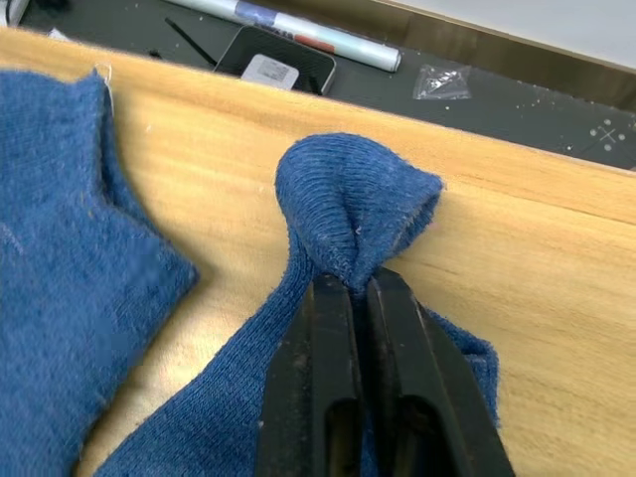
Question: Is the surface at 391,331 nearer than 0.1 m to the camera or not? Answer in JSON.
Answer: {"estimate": true}

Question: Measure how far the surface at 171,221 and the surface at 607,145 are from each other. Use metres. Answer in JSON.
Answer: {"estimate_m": 0.952}

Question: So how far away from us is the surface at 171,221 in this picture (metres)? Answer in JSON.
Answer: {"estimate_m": 0.120}

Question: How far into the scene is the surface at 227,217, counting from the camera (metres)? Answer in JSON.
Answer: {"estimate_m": 0.120}

